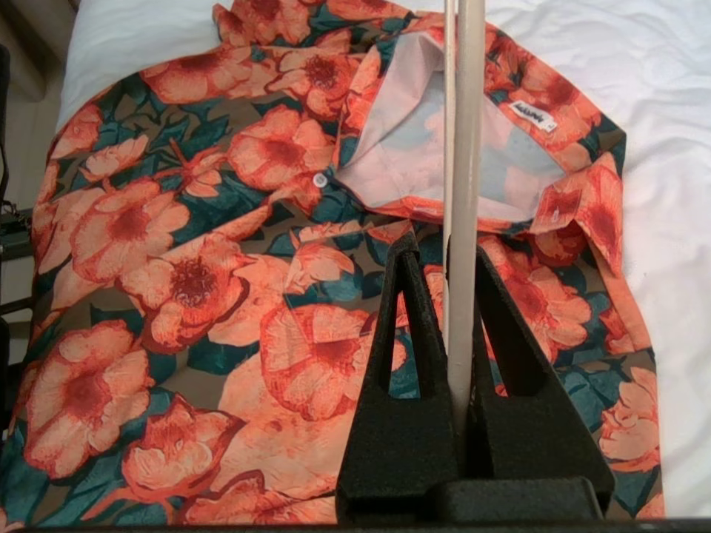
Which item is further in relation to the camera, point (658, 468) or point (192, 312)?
point (192, 312)

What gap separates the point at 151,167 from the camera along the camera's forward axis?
0.452 m

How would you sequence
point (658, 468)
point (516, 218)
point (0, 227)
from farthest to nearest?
1. point (0, 227)
2. point (516, 218)
3. point (658, 468)

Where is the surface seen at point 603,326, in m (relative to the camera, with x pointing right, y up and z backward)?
(0.172, -0.042, -0.313)

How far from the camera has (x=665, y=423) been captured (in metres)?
0.278

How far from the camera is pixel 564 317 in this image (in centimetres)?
31.7

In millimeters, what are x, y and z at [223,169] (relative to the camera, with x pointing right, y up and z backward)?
(-115, 86, -433)

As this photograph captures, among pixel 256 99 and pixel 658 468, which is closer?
pixel 658 468

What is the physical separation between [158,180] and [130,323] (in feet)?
0.465

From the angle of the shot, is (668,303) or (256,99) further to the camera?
(256,99)

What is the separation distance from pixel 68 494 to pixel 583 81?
0.535 metres

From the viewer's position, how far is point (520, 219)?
1.140 feet

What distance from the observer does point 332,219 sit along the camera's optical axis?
0.407 meters

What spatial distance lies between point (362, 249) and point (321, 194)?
0.065 meters

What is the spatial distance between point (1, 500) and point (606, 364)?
0.404 metres

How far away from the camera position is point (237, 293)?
1.224 feet

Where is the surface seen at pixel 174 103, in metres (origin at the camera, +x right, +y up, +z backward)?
(-0.181, 0.164, -0.497)

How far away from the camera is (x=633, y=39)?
1.540ft

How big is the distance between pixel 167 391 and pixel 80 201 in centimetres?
21.4

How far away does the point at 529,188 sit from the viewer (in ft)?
1.245

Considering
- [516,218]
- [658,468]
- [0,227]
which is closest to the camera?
[658,468]

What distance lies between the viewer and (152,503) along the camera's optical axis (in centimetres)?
29.7

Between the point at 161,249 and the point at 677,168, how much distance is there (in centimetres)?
43.6
